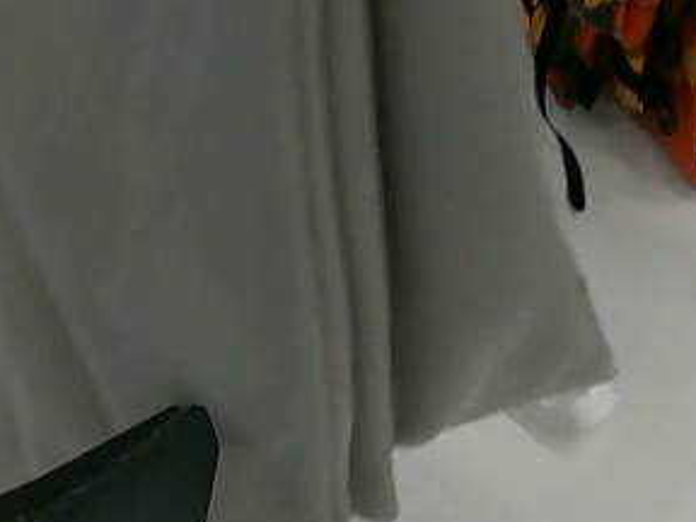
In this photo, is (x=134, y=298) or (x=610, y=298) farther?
(x=610, y=298)

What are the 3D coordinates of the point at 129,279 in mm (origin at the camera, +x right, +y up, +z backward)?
(-28, -3, -129)

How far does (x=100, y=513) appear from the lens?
11.3 centimetres

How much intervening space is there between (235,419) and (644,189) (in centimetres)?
42.5

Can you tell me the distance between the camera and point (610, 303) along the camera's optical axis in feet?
1.536

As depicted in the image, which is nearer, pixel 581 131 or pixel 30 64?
pixel 30 64

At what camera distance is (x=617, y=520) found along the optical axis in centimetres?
38.9

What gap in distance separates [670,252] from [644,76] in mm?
95

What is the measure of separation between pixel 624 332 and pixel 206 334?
360mm

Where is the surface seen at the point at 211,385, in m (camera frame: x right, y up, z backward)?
(-0.019, -0.018, -0.137)

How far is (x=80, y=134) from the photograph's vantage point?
0.394ft

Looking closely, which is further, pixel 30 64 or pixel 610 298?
pixel 610 298

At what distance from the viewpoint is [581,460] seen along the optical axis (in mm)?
411

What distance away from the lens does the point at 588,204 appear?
1.699 ft

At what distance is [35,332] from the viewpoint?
0.464 ft

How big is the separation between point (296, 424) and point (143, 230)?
3.4cm

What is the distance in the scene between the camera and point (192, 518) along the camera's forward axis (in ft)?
0.473
